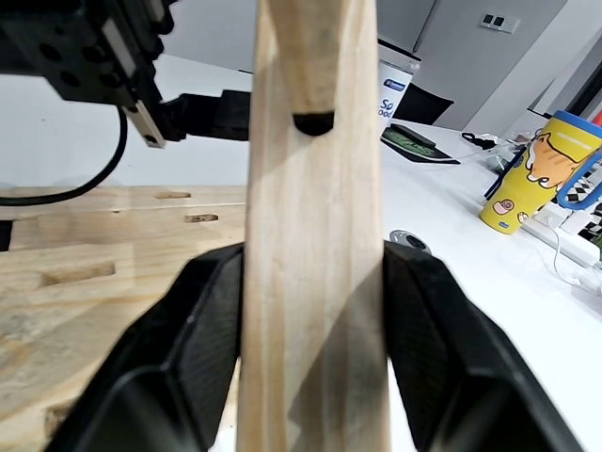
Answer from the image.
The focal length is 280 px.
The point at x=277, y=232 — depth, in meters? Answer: about 0.085 m
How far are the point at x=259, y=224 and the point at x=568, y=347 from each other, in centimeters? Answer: about 40.0 cm
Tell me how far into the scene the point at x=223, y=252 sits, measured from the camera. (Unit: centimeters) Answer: about 8.0 cm
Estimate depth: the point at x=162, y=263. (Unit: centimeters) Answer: about 19.8 cm
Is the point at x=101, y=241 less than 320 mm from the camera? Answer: yes
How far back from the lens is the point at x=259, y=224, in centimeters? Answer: about 8.6 cm
